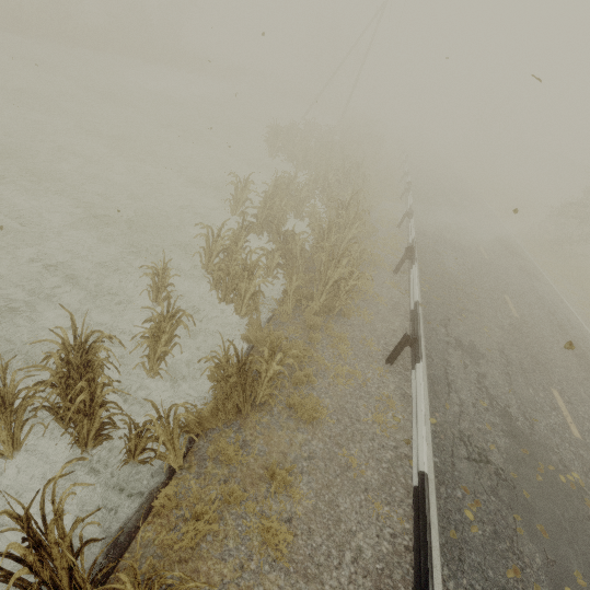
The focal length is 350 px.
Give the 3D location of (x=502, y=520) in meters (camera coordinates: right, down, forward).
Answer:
(3.31, 3.60, 5.90)

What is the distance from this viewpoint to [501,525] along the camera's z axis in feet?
19.1

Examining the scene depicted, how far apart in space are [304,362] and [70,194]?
892 cm

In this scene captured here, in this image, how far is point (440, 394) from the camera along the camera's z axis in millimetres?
7901

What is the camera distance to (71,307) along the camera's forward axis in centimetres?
697

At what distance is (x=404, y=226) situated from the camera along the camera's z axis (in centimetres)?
1727

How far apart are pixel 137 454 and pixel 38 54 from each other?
90.8 ft

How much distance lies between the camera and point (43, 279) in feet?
23.8

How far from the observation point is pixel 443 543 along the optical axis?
5.29 metres

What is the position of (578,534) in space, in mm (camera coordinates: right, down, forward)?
(4674, 3955, 6171)

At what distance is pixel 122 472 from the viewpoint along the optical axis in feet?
16.4

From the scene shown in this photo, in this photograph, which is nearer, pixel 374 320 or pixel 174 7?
pixel 374 320

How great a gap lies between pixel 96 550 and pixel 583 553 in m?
7.23

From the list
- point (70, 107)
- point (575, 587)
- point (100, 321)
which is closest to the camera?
point (575, 587)

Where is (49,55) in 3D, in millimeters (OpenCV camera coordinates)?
(-16071, -15713, 21676)

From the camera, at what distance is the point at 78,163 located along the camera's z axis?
1201 centimetres

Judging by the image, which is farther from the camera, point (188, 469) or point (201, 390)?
point (201, 390)

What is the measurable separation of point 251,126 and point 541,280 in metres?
21.1

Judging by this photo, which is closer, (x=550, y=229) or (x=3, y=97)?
(x=3, y=97)

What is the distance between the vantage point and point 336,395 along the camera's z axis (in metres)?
7.02

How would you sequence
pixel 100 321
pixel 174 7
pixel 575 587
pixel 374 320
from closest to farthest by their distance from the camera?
pixel 575 587, pixel 100 321, pixel 374 320, pixel 174 7
